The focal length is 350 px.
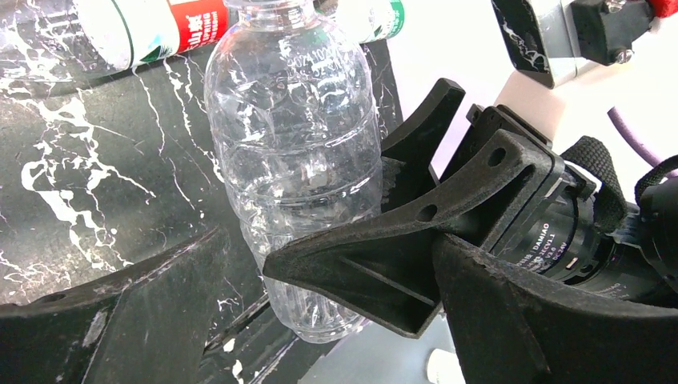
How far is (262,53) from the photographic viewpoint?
118 millimetres

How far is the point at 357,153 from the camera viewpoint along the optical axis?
146 mm

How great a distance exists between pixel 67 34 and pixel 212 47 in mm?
122

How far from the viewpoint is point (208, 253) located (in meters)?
0.126

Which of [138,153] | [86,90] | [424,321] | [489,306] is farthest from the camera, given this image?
[138,153]

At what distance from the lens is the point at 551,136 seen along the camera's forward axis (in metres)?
0.145

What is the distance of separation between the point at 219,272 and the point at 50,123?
209mm

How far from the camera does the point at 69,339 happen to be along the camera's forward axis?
0.199 feet

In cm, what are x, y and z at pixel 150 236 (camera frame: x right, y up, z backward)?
(-16.6, -3.9, -29.9)

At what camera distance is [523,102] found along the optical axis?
0.532ft

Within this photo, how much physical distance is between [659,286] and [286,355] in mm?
370

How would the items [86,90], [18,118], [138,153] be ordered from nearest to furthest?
[18,118]
[86,90]
[138,153]

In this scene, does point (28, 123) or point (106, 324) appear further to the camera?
point (28, 123)

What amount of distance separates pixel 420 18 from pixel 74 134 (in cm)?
52.9

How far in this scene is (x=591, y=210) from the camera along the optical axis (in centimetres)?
16.7

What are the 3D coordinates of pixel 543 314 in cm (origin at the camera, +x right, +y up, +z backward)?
(4.2, -2.5, -7.0)

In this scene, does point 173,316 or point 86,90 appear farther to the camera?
point 86,90

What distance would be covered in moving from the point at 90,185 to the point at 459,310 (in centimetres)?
28.0

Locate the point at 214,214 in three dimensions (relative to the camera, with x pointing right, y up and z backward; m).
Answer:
(-0.126, -0.022, -0.348)

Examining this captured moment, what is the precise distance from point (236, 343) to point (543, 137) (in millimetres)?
353

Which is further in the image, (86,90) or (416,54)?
(416,54)

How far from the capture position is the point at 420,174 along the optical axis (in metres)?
0.202

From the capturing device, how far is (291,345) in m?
0.430
